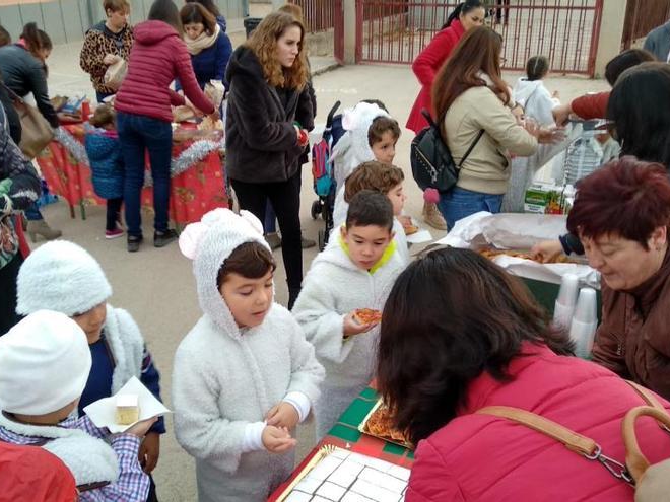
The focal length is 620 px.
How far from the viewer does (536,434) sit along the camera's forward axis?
1.17 meters

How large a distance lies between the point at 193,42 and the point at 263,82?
300 cm

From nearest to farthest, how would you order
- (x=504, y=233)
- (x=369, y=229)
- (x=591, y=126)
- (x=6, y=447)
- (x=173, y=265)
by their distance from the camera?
1. (x=6, y=447)
2. (x=369, y=229)
3. (x=504, y=233)
4. (x=591, y=126)
5. (x=173, y=265)

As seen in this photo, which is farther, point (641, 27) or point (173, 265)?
point (641, 27)

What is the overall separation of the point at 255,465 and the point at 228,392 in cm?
33

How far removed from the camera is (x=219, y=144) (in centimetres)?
517

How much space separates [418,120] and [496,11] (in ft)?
26.5

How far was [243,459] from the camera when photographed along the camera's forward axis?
2.17 m

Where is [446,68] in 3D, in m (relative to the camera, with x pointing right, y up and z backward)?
(0.65, 1.07, -3.66)

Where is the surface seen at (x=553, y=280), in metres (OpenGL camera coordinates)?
(0.99, -0.13, -2.85)

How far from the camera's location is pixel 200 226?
210cm

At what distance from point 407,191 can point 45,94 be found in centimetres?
363

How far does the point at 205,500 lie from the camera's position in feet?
7.47

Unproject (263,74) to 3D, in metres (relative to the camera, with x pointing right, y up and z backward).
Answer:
(-0.42, 1.04, -3.65)

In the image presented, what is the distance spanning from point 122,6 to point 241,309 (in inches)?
188

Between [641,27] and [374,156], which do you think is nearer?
[374,156]

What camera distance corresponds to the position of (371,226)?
8.41ft

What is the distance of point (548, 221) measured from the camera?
3.26 m

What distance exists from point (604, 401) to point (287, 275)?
3.16m

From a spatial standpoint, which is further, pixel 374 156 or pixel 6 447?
pixel 374 156

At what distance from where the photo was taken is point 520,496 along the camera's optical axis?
113cm

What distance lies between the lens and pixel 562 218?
3231 millimetres

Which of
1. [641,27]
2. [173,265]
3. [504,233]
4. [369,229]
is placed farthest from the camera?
[641,27]
